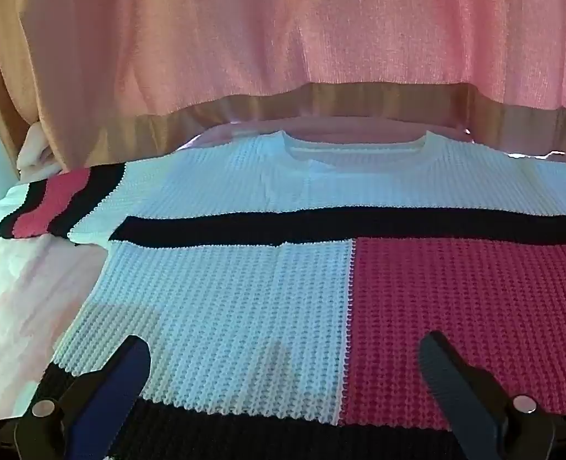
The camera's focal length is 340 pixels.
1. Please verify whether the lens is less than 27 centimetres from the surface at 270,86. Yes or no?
no
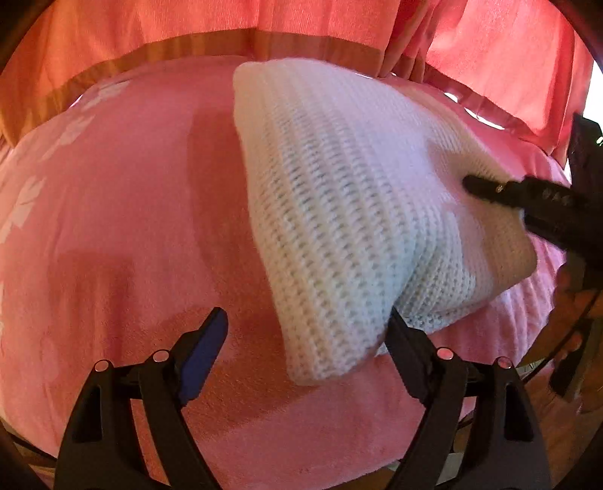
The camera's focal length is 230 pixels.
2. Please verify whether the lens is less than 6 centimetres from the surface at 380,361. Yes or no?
no
